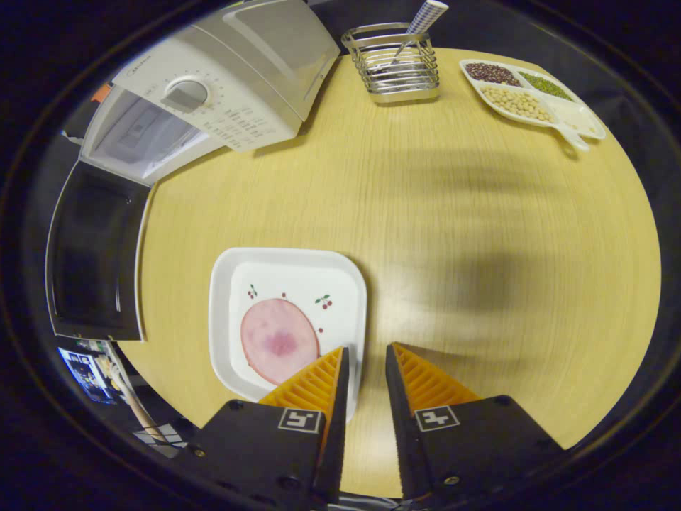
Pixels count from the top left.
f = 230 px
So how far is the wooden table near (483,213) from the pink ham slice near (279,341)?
Approx. 19.4 cm.
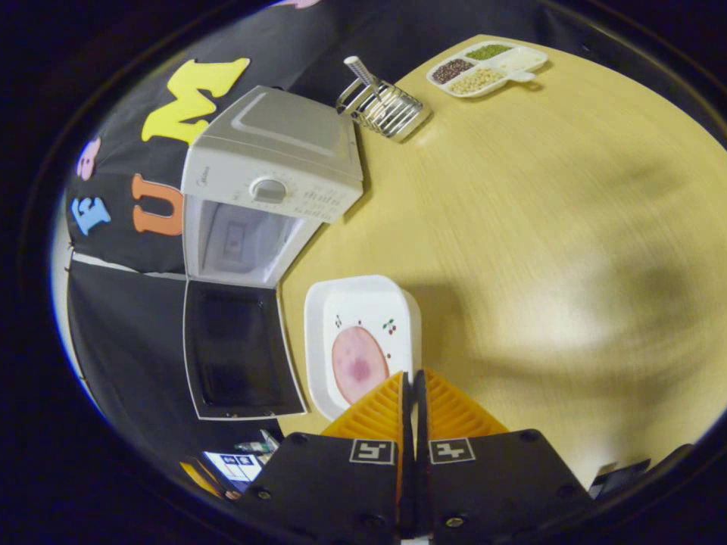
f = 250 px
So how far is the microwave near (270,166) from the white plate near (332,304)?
Approx. 18.7 cm.
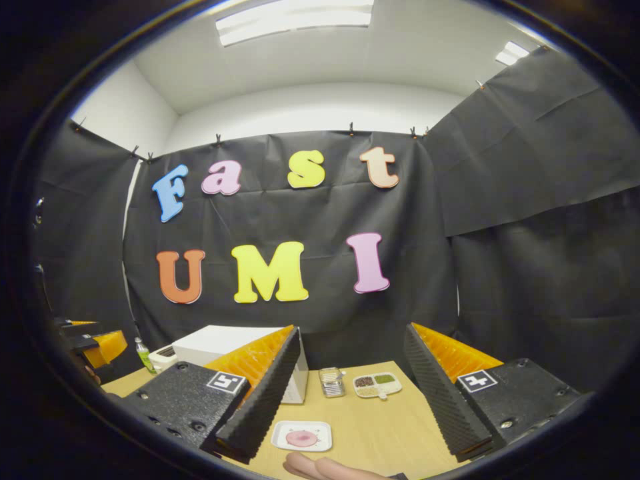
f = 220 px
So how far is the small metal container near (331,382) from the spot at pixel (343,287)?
Approx. 49.2 cm.
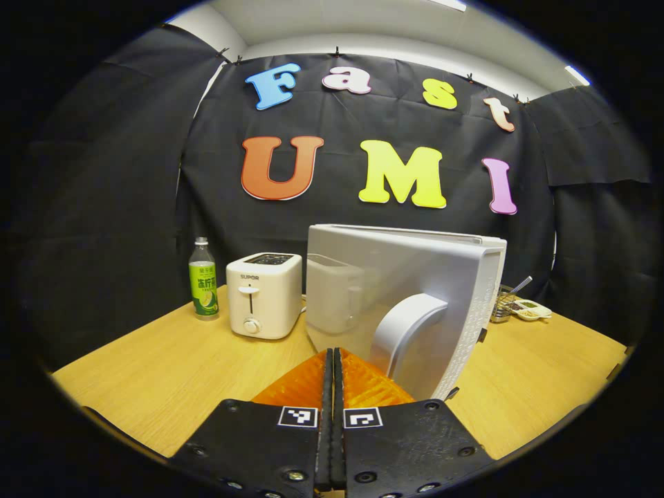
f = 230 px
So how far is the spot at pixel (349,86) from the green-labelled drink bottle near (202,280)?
Approx. 99.4 cm.
